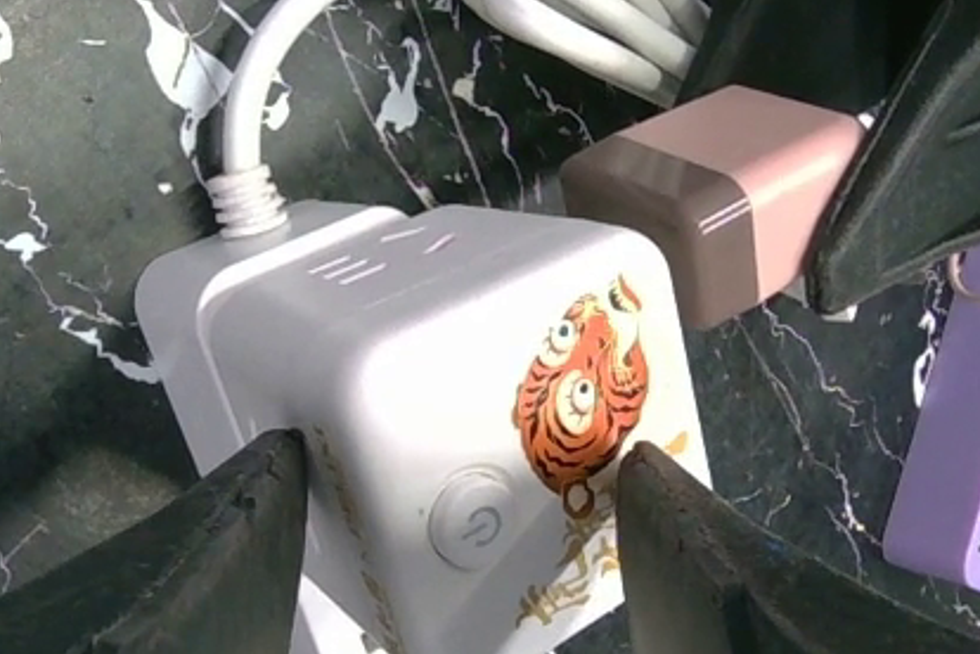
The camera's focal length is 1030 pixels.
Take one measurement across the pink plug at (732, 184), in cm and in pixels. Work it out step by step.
Actual size: about 3.9 cm
Endpoints: (660, 115), (804, 253)
Apparent size = sqrt((804 - 660)^2 + (253 - 115)^2) = 199 px
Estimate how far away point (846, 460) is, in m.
0.343
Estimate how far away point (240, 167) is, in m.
0.196
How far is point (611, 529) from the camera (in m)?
0.154
